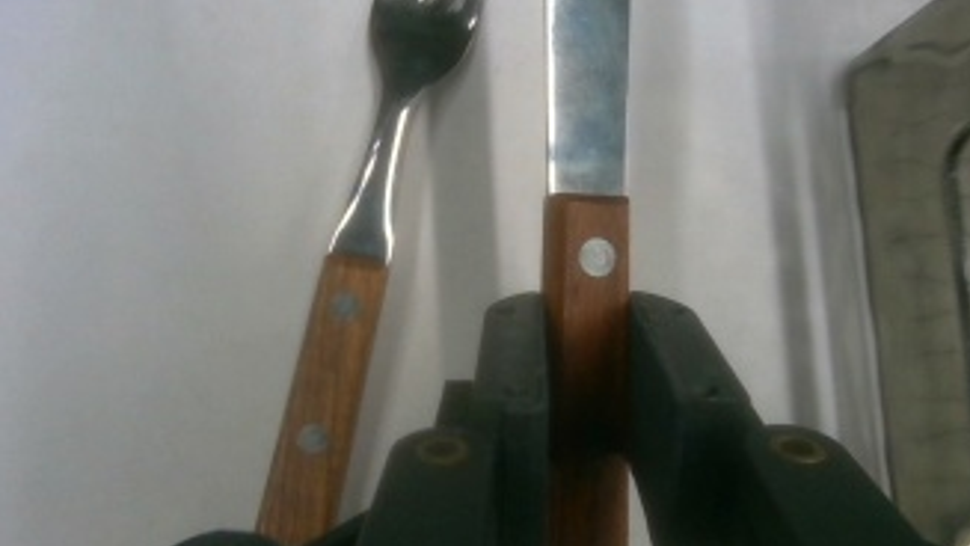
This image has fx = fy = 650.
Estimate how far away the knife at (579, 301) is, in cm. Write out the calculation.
Actual size ≈ 1.1 cm
Endpoints: (547, 301), (627, 303)
Size in pixels = √((627 − 547)² + (303 − 301)²) = 80 px
Distance from the camera = focal length × actual size ÷ size in pixels = 650 × 1.1 ÷ 80 = 8.9 cm
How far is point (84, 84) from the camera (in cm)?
13.9
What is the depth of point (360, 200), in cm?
14.3
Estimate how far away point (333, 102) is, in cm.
14.8
